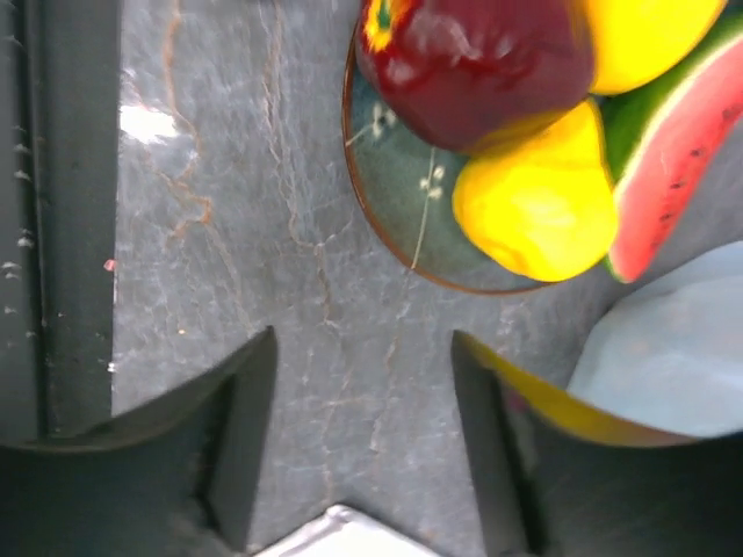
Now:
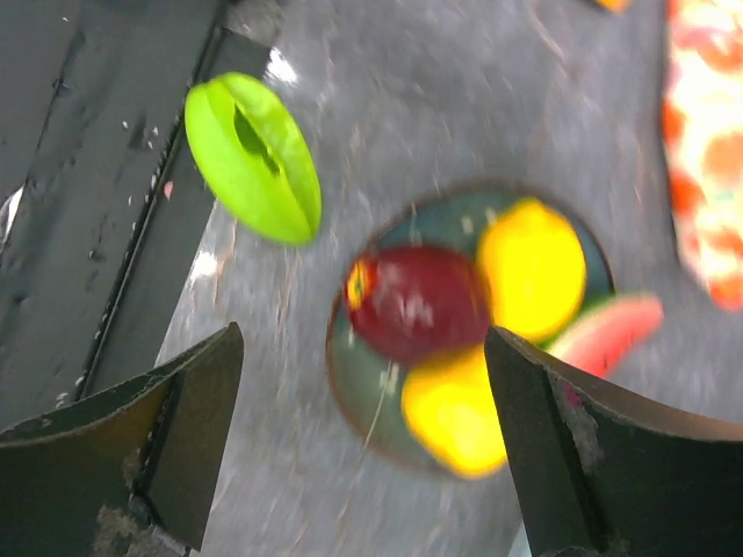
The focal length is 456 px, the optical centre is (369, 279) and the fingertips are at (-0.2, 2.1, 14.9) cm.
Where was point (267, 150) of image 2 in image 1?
out of view
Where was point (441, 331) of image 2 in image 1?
[522, 76]
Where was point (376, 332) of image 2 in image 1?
[419, 93]
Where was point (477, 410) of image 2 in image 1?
[563, 197]
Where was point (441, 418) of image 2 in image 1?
[509, 216]
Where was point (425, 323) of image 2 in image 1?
[498, 64]
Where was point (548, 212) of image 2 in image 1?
out of view
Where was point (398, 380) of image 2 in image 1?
[446, 178]
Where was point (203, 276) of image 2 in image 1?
[146, 65]
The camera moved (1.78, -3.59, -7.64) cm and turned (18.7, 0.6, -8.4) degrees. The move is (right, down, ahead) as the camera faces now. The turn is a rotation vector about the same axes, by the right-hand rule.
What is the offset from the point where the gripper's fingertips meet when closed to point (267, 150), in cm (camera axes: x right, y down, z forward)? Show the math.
Same point in image 1: out of view, so can't triangulate
Estimated depth ≈ 22.8 cm
Right of the camera = (x − centre x) × depth / focal length = (267 − 369) × 22.8 / 456 = -5.1 cm
Down from the camera = (y − centre y) × depth / focal length = (150 − 279) × 22.8 / 456 = -6.5 cm
From the fingertips = (right, down, depth) − fingertips = (-5.1, -6.5, 22.8) − (-0.2, 2.1, 14.9) = (-4.9, -8.6, 7.9) cm
If I closed now, would that point be between the fingertips? no
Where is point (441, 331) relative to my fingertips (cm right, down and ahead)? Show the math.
Same point in image 1: (522, 76)
Lens distortion: small
Corrected for the turn = (522, 76) rotated by (-18.7, -0.6, 8.4) degrees = (521, 258)
Shift in x = 521 − 441 = 80 px
Pixels from centre = 521 − 369 = 152 px
Depth = (focal length × move right − pixels from centre × move ahead) / shift = (456 × 1.78 − 152 × (-7.64)) / 80 = (811.68 − (-1161.28)) / 80 = 1972.96 / 80 = 24.7 cm
Right of the camera = (x − centre x) × depth / focal length = (441 − 369) × 24.7 / 456 = 3.9 cm
Down from the camera = (y − centre y) × depth / focal length = (331 − 279) × 24.7 / 456 = 2.8 cm
From the fingertips = (right, down, depth) − fingertips = (3.9, 2.8, 24.7) − (-0.2, 2.1, 14.9) = (4.1, 0.7, 9.8) cm
If I closed now, would that point be between the fingertips? no
